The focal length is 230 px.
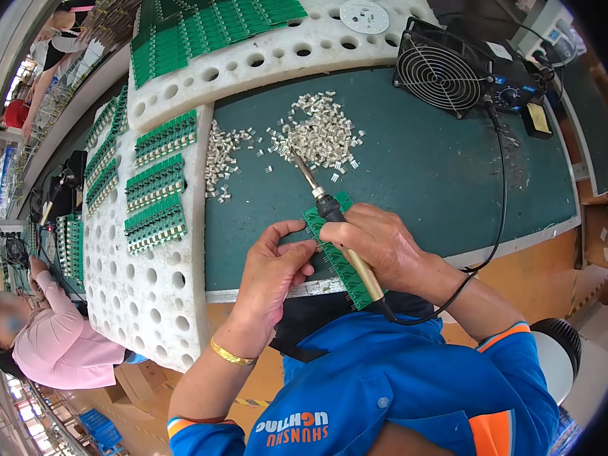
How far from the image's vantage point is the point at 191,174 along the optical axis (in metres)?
0.30

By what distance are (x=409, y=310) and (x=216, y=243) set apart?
15.37 inches

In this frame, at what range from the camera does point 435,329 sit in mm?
390

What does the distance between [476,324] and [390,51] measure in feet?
1.30

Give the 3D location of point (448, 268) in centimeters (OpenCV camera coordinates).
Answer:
(17.3, 4.6, 23.7)

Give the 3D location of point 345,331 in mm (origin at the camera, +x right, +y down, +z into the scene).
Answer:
(74, 179, 373)

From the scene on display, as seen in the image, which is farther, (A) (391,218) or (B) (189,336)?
(B) (189,336)

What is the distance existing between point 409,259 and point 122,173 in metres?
0.47

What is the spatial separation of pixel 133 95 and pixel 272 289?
1.307 ft

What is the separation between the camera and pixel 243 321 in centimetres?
20.7

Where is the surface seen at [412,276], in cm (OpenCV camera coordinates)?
(11.3, 5.0, 22.1)

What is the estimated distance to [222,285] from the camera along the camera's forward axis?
0.32 metres

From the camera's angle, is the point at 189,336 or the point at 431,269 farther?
the point at 189,336

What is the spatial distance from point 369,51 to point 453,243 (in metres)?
0.29

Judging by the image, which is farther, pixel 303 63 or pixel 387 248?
pixel 303 63

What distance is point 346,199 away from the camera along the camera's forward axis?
0.29 m

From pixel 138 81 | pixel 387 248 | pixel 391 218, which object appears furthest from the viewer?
pixel 138 81

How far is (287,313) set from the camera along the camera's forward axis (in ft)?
1.56

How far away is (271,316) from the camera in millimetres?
228

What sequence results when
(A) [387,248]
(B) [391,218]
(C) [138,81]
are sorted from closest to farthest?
(A) [387,248]
(B) [391,218]
(C) [138,81]

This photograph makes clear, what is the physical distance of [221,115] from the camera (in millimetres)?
331

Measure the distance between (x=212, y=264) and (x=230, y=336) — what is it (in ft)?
0.48

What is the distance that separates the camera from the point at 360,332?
0.36 meters
